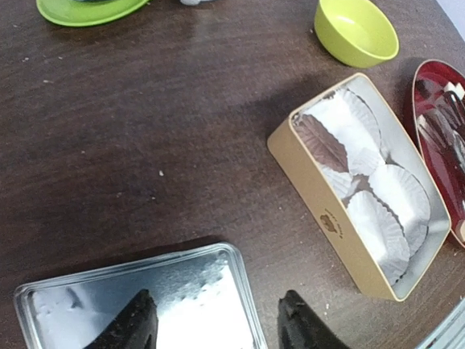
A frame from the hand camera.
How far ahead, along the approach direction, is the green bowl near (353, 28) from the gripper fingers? 0.283 metres
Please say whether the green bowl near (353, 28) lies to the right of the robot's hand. yes
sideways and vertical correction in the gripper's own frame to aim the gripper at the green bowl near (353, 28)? 0.180 metres to the right, 0.127 metres up
